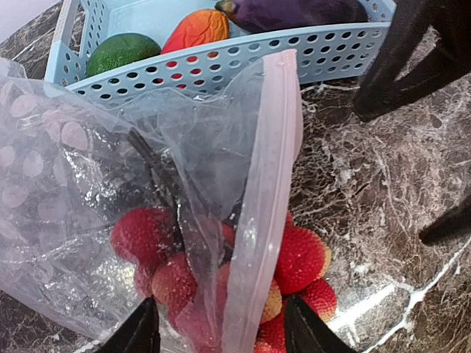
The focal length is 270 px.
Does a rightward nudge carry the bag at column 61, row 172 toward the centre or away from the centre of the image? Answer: toward the centre
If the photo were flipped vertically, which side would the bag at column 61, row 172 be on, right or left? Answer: left
